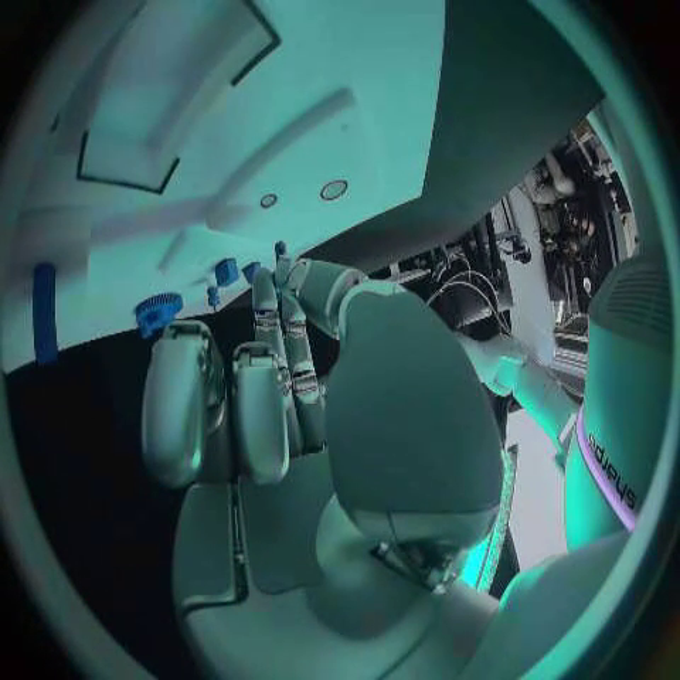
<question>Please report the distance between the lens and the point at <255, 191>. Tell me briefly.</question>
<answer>The camera is 10.1 centimeters from the point at <255, 191>.</answer>
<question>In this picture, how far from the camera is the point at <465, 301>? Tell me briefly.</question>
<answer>It's roughly 121.7 centimeters from the lens.</answer>
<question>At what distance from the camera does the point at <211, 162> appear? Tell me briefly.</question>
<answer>I'd estimate 6.7 centimeters.</answer>
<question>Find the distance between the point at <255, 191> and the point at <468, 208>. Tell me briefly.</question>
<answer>About 34.9 centimeters apart.</answer>
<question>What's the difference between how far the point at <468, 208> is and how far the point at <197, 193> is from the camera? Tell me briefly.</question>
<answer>18.2 centimeters behind.</answer>
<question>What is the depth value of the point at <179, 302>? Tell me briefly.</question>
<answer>Depth: 17.6 centimeters.</answer>
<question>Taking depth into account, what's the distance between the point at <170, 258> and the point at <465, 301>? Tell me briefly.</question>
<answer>Straight line: 157.5 centimeters.</answer>
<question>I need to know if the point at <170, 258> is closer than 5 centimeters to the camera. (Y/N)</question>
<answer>N</answer>
